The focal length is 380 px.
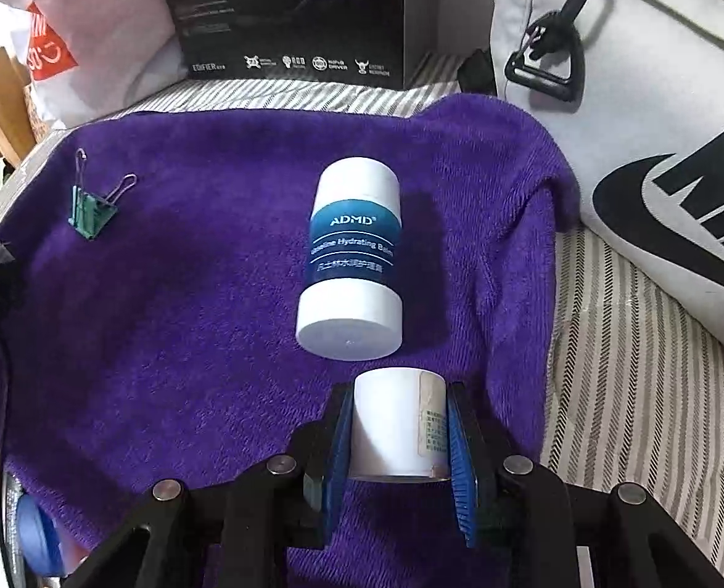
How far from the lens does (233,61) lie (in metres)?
0.27

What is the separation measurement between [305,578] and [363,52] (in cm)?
29.6

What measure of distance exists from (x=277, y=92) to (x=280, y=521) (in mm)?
285

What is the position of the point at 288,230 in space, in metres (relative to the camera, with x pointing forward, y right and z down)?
(0.176, -0.035, -0.030)

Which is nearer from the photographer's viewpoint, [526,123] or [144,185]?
[526,123]

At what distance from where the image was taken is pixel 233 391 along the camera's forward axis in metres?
0.14

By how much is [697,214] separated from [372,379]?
0.450 feet

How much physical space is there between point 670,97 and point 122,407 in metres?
0.25

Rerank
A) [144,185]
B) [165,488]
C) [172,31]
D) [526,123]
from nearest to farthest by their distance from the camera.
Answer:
[165,488] < [526,123] < [144,185] < [172,31]

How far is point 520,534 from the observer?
5.4cm

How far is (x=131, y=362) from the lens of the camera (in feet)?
0.49

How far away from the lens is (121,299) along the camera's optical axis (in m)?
0.17

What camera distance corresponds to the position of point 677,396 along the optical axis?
120 millimetres

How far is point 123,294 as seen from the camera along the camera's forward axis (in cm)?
16.8

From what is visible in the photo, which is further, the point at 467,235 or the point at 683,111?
the point at 467,235

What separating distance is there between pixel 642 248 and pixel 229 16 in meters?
0.32

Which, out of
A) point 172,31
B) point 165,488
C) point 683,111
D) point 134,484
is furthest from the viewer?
point 172,31

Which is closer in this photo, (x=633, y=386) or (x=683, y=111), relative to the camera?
(x=683, y=111)

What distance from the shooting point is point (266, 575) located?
0.05 meters

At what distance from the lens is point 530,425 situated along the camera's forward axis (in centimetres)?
9.4

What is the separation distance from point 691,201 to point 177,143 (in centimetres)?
26.5

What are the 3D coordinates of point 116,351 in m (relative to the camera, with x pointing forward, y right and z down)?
(0.152, -0.118, 0.027)

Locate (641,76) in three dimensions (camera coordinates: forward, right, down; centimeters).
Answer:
(9.4, 10.0, -8.2)
